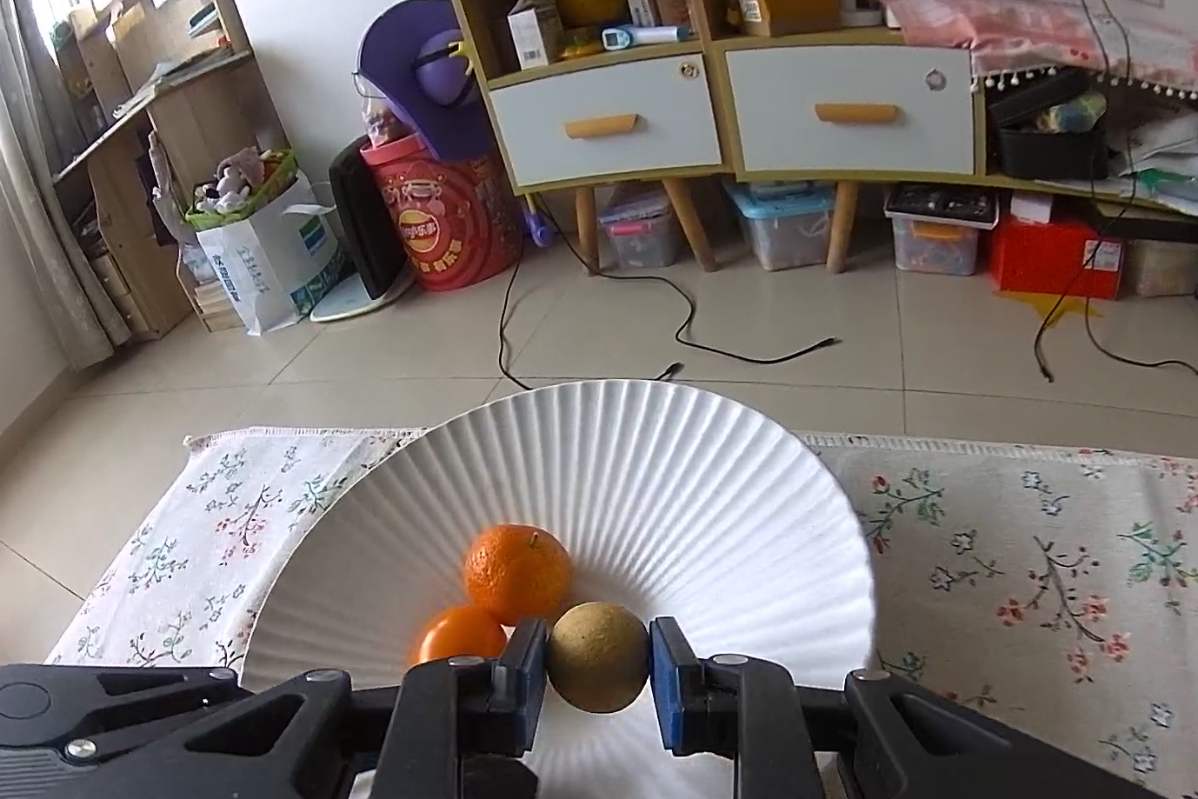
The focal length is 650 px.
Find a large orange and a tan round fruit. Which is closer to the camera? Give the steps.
Large orange: at (516, 572), depth ~ 20.8 cm
Tan round fruit: at (599, 646), depth ~ 12.5 cm
Compare the depths: 12.5 < 20.8
Closer: tan round fruit
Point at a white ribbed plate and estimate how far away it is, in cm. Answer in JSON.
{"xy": [686, 509], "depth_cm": 22.4}
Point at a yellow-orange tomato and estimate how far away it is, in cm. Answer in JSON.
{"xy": [459, 630], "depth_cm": 20.1}
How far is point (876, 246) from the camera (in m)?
1.003
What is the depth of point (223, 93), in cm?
126.2
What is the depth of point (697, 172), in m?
0.926
